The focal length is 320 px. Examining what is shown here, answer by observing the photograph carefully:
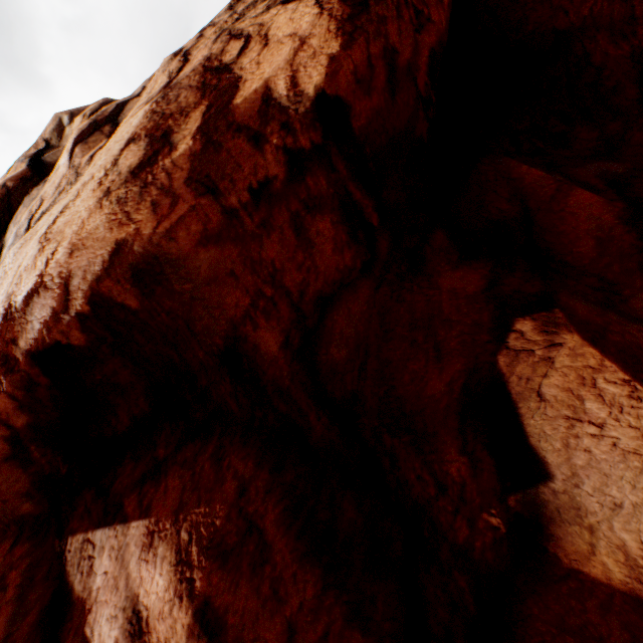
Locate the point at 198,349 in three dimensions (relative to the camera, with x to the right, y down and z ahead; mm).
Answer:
(-1242, 279, 3244)

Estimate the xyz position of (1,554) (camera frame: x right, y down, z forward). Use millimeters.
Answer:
(-2988, 2172, 3002)

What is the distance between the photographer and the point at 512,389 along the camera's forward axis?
96.2 inches

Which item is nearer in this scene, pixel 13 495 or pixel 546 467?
pixel 546 467

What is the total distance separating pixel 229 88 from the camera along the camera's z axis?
3650mm

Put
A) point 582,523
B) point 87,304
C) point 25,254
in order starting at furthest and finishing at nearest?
point 25,254 > point 87,304 > point 582,523

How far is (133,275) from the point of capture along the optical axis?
118 inches

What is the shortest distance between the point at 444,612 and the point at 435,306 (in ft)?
7.58

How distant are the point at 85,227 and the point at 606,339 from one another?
456 cm

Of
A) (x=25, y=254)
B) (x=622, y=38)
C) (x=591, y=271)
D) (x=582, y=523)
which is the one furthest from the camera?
(x=622, y=38)

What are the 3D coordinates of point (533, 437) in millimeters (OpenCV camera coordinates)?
(1562, 853, 2363)

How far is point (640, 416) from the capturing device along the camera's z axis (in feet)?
6.88

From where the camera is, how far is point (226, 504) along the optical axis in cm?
270

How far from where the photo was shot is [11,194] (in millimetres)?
7223

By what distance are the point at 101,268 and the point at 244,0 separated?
561 centimetres

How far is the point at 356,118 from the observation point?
3248 mm

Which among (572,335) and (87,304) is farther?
(87,304)

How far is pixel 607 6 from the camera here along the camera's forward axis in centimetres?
453

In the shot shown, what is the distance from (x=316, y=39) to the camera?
11.0 ft

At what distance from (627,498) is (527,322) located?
1.30m

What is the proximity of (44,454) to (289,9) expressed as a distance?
5662mm

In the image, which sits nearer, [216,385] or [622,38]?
[216,385]

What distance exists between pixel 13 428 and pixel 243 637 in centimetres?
282
